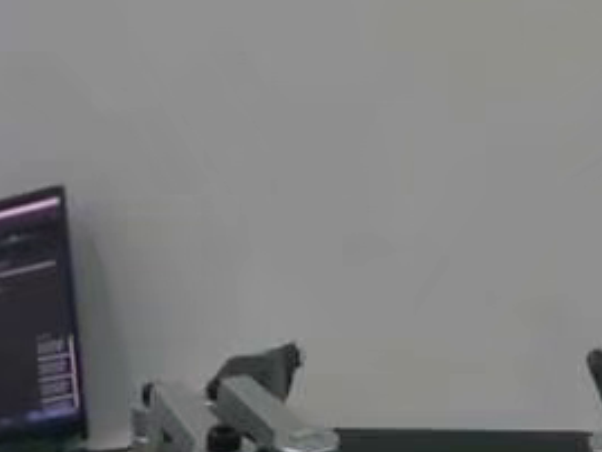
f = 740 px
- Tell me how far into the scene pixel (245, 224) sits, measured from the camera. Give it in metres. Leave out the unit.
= 0.741
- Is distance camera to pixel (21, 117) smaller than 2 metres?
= yes
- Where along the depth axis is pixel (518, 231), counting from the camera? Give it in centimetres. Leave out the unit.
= 65.1
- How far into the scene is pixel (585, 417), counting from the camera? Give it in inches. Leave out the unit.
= 25.3
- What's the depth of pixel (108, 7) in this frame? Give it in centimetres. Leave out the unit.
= 77.6
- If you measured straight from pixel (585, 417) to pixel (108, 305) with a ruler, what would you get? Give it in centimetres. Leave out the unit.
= 48.2
